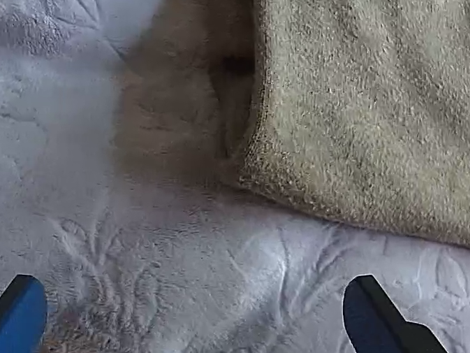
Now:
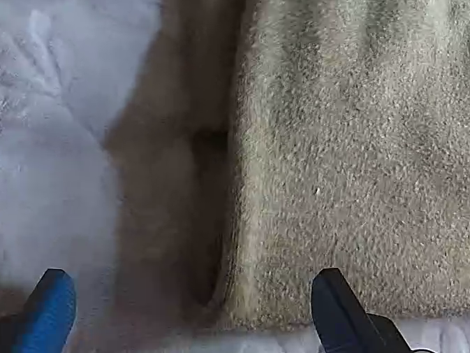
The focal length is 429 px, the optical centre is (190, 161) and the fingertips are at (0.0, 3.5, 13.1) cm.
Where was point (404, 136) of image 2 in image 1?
[399, 67]
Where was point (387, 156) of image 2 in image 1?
[384, 80]
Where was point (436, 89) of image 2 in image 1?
[431, 35]
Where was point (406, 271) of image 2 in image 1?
[410, 177]
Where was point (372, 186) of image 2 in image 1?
[373, 101]
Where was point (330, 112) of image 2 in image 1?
[331, 34]
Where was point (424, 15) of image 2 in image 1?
out of view
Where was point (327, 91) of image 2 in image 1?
[326, 18]
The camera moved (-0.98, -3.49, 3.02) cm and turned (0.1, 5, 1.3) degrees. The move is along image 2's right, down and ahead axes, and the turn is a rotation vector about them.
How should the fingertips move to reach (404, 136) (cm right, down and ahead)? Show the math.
In image 1: (399, 67)
Lens distortion: too large to triangulate
Depth by eye ≈ 17.3 cm
Right of the camera ≈ 9.5 cm
Down from the camera ≈ -1.1 cm
Offset = (right, down, depth) - fingertips = (9.5, -1.1, 17.3) - (0.0, 3.5, 13.1) = (9.5, -4.6, 4.2) cm
If I closed now, would that point be between the fingertips? no
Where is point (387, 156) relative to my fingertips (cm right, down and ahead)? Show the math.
In image 1: (384, 80)
Lens distortion: too large to triangulate
Depth by eye ≈ 16.6 cm
Right of the camera ≈ 8.2 cm
Down from the camera ≈ -0.2 cm
Offset = (right, down, depth) - fingertips = (8.2, -0.2, 16.6) - (0.0, 3.5, 13.1) = (8.2, -3.7, 3.5) cm
If I closed now, would that point be between the fingertips? no
